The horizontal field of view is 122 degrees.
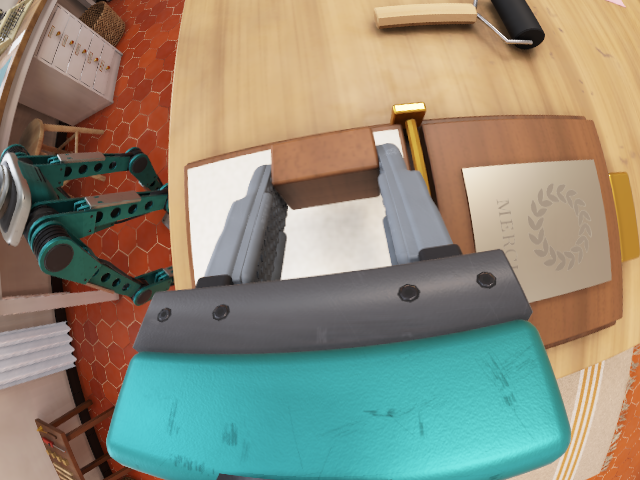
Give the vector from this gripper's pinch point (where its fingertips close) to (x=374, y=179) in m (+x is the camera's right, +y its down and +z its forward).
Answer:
(0.021, 0.003, -0.012)

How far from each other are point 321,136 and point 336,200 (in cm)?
3.6

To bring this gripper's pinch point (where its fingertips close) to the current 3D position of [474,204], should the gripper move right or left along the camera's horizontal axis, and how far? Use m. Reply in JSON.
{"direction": "right", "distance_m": 0.101}

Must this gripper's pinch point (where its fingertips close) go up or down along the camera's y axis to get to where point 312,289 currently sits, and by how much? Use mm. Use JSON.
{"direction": "down", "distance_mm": 43}

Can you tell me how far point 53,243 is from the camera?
369 mm

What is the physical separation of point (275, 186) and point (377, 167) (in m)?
0.047

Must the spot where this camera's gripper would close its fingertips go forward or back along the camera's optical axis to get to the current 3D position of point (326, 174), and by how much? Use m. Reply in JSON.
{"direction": "back", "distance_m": 0.019}

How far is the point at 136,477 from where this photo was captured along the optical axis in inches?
48.21

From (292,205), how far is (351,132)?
0.050 m

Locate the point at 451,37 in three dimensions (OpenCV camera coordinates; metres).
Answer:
(0.126, -0.195, 0.225)

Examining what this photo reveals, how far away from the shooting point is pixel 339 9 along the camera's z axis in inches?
9.61

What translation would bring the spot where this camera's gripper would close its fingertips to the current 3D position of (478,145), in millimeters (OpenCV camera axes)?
(110, -36, 40)

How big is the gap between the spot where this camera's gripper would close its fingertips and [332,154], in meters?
0.019

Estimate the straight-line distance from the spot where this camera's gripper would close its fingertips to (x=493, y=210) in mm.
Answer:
120

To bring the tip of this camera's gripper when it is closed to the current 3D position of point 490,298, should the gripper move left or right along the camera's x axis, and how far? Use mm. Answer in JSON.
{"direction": "right", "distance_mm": 31}

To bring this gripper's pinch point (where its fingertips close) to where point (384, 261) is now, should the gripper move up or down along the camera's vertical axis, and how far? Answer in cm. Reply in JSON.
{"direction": "down", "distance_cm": 4.6}

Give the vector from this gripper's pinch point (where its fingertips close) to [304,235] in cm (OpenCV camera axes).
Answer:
(-1.5, 2.9, 5.5)

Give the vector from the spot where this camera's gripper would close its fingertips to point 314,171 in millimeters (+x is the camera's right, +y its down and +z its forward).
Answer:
(-7, 1, -18)

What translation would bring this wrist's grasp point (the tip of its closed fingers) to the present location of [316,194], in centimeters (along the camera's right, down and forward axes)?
(-0.6, 0.9, -0.2)

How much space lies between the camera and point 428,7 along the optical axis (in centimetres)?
20.7
